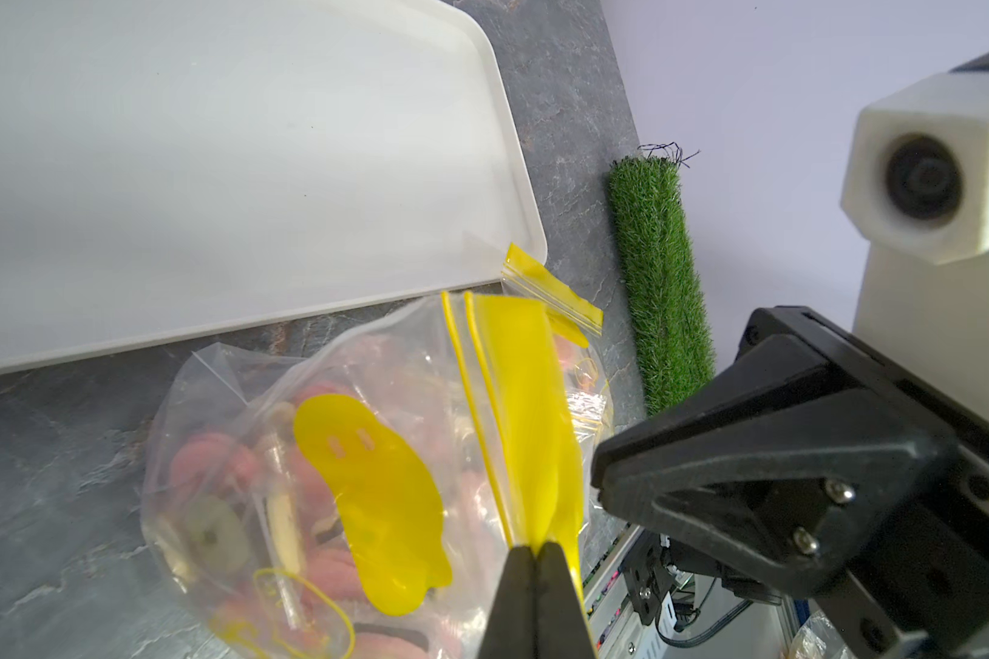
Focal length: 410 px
Please find the distance between the white tray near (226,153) and the gripper's fingertips. Answer: 25.2 centimeters
